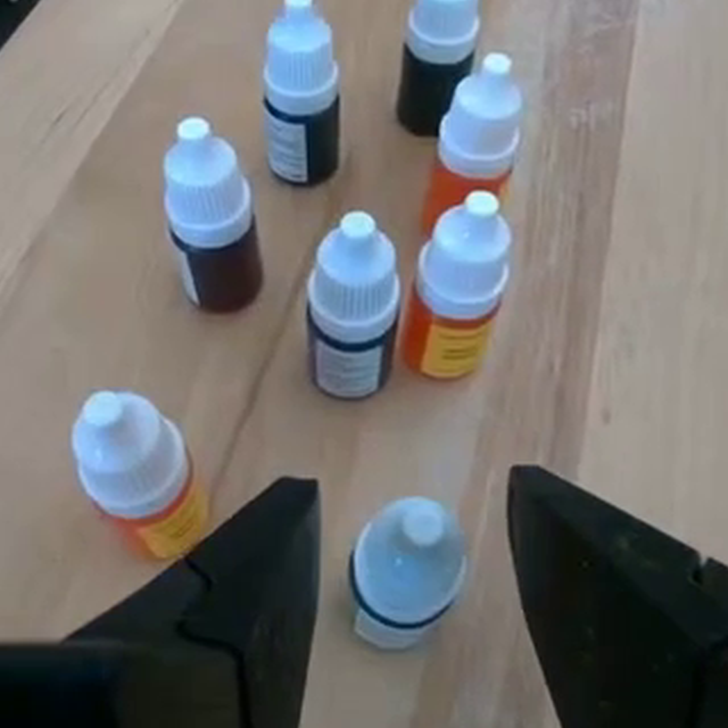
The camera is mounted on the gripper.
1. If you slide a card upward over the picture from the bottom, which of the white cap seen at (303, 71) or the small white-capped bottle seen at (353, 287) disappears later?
the white cap
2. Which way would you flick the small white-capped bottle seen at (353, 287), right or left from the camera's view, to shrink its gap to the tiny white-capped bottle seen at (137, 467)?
left
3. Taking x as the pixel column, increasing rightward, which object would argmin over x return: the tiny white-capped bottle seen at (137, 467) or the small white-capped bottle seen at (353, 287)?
the tiny white-capped bottle
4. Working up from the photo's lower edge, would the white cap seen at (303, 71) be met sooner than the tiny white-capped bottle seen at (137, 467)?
no
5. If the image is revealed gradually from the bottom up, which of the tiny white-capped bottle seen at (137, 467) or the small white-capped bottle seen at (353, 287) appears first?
the tiny white-capped bottle
